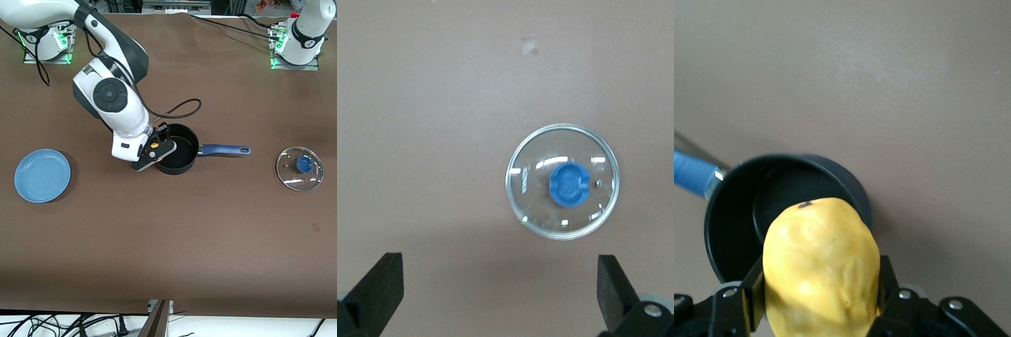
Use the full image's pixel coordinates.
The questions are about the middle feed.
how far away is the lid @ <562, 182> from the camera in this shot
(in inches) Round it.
18 inches
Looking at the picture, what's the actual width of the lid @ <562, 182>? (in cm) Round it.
17 centimetres
